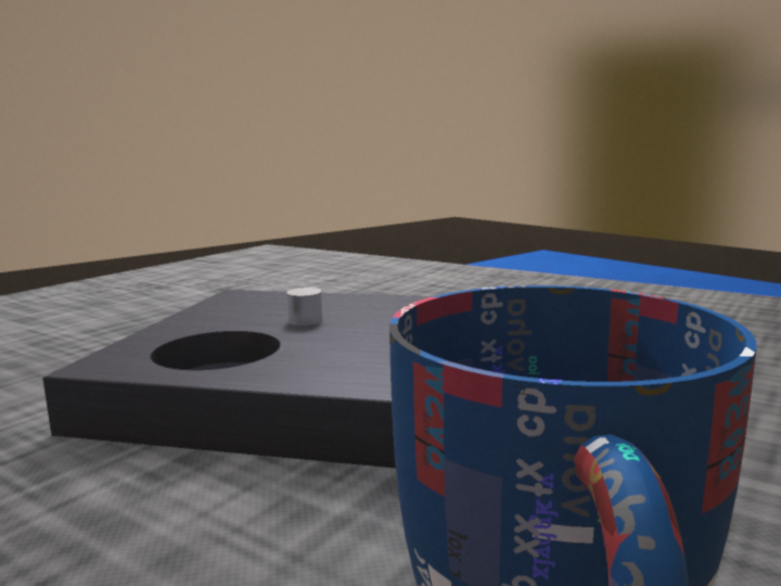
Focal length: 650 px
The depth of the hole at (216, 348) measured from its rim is 15 mm.
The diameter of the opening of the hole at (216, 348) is 52 mm.
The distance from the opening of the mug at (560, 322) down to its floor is 62 mm.
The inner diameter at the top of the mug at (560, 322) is 70 mm.
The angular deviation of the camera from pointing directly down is 77°.
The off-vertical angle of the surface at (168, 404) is 0°.
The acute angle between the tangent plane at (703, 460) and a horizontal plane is 89°.
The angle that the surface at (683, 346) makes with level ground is 89°.
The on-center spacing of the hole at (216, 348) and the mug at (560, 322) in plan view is 165 mm.
